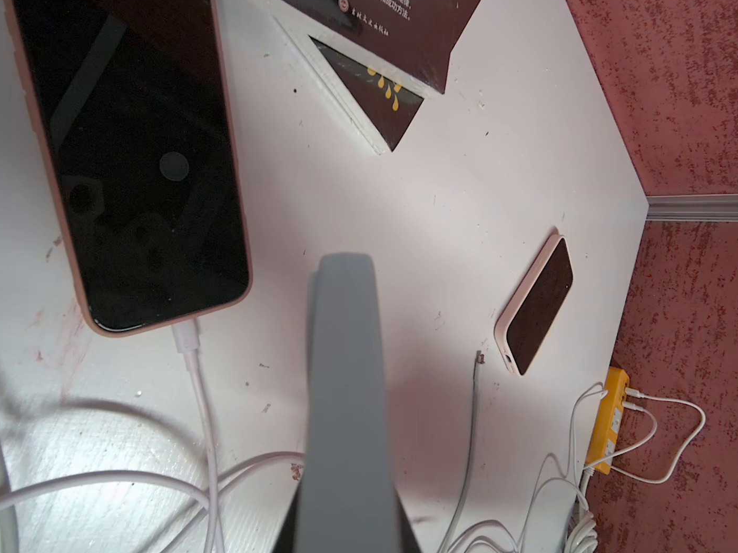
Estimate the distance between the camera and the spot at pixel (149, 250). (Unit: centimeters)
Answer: 15.0
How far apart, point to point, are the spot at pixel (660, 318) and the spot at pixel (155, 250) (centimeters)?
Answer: 79.5
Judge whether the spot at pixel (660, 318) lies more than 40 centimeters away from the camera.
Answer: Yes
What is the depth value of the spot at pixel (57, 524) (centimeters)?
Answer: 14.9
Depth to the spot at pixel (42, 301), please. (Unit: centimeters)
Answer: 13.5
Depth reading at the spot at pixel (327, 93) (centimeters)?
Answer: 20.7
